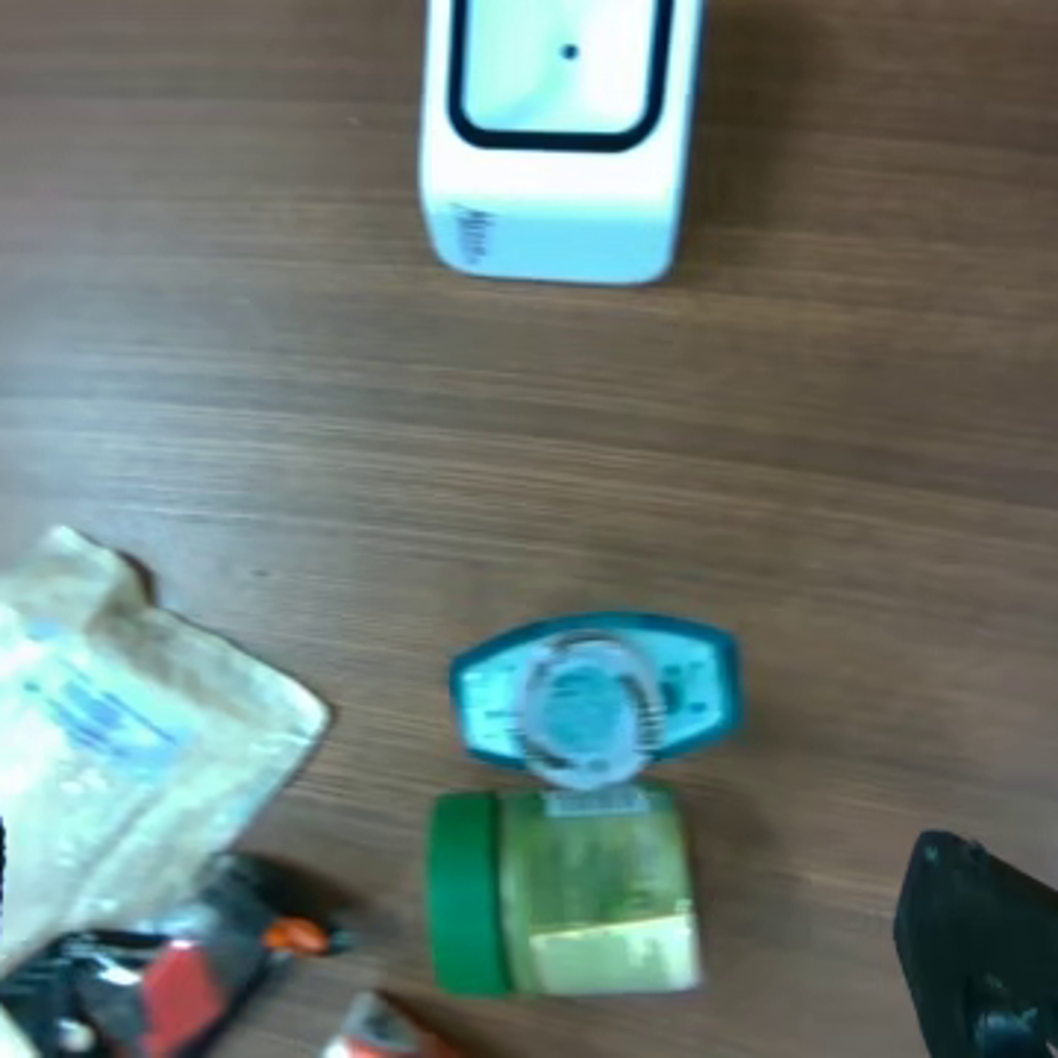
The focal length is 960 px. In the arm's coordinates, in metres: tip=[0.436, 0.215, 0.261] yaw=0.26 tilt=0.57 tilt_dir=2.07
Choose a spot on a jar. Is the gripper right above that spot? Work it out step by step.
Jar: pixel (562, 921)
Where the gripper would land: (525, 747)
Offset right in the picture ≈ 0.006 m
Offset up in the picture ≈ -0.060 m
Picture right, in the arm's axes = (cos(yaw), sin(yaw)) = (cos(0.26), sin(0.26)) = (0.966, 0.257)
Picture up, in the arm's axes = (-sin(yaw), cos(yaw)) = (-0.257, 0.966)
Move = offset right × picture right + offset up × picture up = 0.006 × (0.966, 0.257) + (-0.060) × (-0.257, 0.966) = (0.021, -0.056) m
Goal = tip + move = (0.436, 0.215) + (0.021, -0.056) = (0.457, 0.159) m
Length of the move = √(0.021² + (-0.056)²) = 0.060 m
Lined up (within 0.02 m)? 0.060 ≥ 0.02, so no
